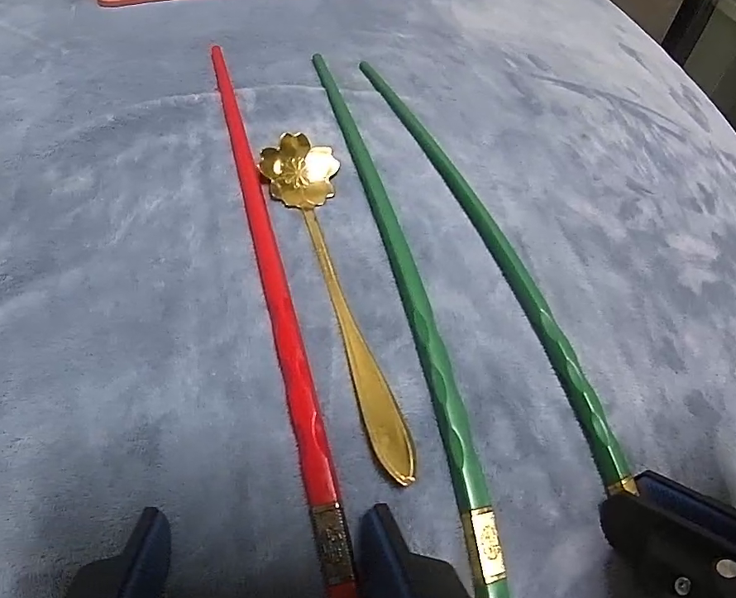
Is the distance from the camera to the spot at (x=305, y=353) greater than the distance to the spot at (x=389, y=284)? no
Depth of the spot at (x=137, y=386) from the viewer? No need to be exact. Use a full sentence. Judging by eye, the spot at (x=137, y=386) is 123 mm from the camera.
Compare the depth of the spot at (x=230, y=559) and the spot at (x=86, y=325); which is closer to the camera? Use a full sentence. Of the spot at (x=230, y=559) and the spot at (x=86, y=325), the shallower in depth is the spot at (x=230, y=559).
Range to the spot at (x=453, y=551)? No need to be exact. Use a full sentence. From where the picture was taken, the spot at (x=453, y=551) is about 119 mm away.
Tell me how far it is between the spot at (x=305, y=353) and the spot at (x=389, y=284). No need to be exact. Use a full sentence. Taking depth into account, the spot at (x=305, y=353) and the spot at (x=389, y=284) are 38 mm apart.
